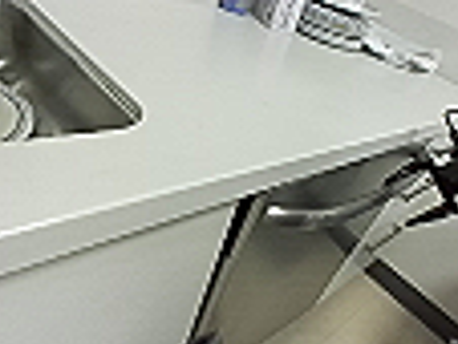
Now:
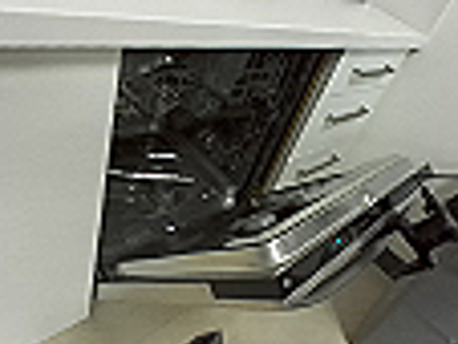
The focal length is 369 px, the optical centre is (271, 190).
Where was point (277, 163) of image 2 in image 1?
hidden
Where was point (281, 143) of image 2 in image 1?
hidden
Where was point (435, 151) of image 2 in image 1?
out of view
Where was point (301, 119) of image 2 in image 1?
hidden
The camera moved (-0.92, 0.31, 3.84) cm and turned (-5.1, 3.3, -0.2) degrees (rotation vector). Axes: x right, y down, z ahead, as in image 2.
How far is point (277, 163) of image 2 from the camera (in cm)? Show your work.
Same point in image 1: hidden, so can't triangulate
Depth ≈ 114.3 cm
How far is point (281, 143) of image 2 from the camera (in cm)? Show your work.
Same point in image 1: hidden, so can't triangulate
Depth ≈ 111.2 cm
